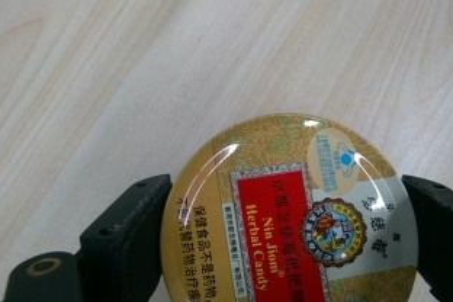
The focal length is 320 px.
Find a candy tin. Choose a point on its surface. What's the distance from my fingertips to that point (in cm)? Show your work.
Where the fingertips would meet: at (283, 195), depth ≈ 11.4 cm
Candy tin: at (289, 233), depth ≈ 7.6 cm
Ahead = object depth - fingertip depth = 7.6 - 11.4 = -3.8 cm
Right of the fingertips ≈ -0.2 cm
Down from the fingertips ≈ 0.7 cm
Distance = √(ahead² + right² + down²) = √((-3.8)² + (-0.2)² + 0.7²) = 3.9 cm
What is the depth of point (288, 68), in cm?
14.4
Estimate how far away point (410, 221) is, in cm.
7.9
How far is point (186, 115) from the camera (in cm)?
13.7
